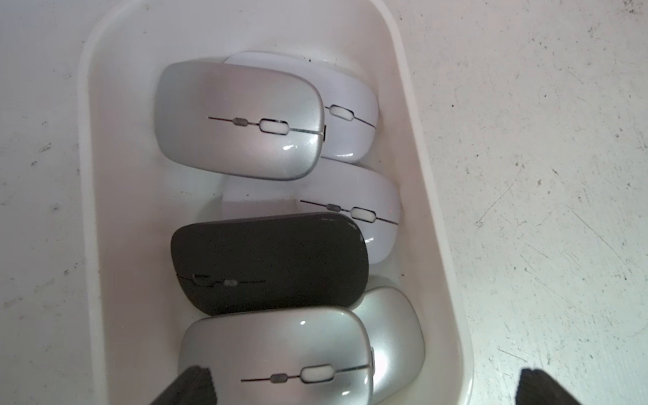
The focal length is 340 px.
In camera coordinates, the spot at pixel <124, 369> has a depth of 168 mm.
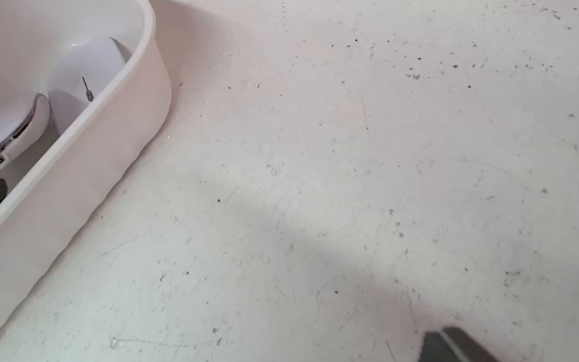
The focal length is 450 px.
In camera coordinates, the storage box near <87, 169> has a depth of 234 mm.
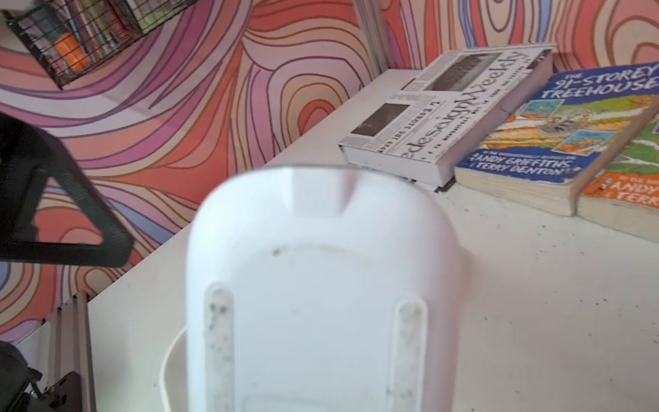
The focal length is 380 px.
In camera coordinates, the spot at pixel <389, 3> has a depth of 786 mm.
